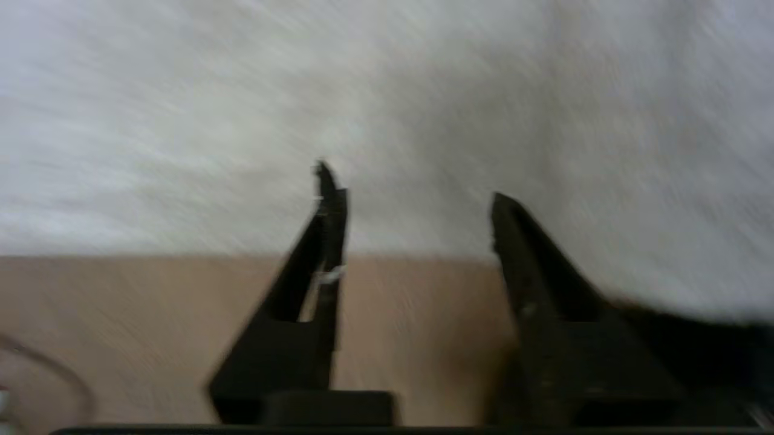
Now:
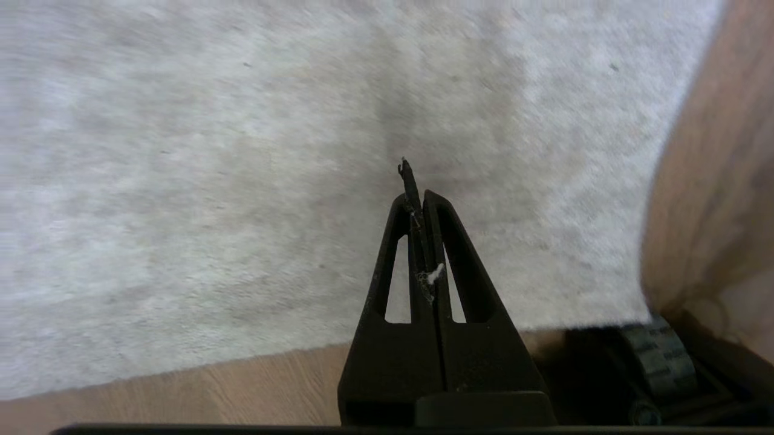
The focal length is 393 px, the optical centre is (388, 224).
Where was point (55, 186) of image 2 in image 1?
[215, 52]
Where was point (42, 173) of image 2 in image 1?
[207, 37]
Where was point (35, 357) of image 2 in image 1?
[172, 217]
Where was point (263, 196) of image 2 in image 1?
[401, 87]
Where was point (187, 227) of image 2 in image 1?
[323, 110]
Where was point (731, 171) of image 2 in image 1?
out of view
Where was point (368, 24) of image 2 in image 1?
out of view
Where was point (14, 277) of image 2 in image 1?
[168, 138]
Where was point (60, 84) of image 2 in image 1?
out of view
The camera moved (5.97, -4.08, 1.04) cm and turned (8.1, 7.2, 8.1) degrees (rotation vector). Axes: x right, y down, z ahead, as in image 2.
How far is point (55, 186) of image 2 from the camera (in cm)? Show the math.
In image 1: (215, 52)
Lens distortion: small
Without the rotation = (215, 52) rotated by (-8.1, -7.2, -8.1) degrees = (143, 135)
Shift in x = 143 − 55 = 88 px
Pixels from centre = 143 − 388 = -245 px
Depth = (focal length × move right − pixels from centre × move ahead) / shift = (393 × 5.97 − (-245) × 1.04) / 88 = (2346.21 − (-254.8)) / 88 = 2601.01 / 88 = 29.6 cm
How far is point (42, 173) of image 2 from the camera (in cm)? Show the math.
In image 1: (207, 37)
Lens distortion: small
Without the rotation = (207, 37) rotated by (-8.1, -7.2, -8.1) degrees = (133, 121)
Shift in x = 133 − 42 = 91 px
Pixels from centre = 133 − 388 = -255 px
Depth = (focal length × move right − pixels from centre × move ahead) / shift = (393 × 5.97 − (-255) × 1.04) / 91 = (2346.21 − (-265.2)) / 91 = 2611.41 / 91 = 28.7 cm
